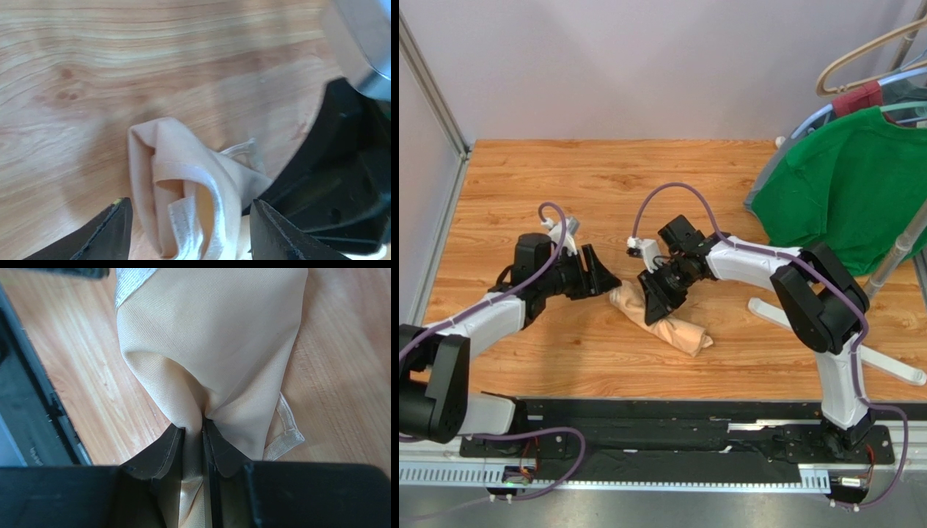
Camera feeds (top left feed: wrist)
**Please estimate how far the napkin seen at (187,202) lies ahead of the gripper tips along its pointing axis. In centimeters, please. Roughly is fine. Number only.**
2

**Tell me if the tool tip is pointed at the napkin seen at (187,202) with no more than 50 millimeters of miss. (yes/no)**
yes

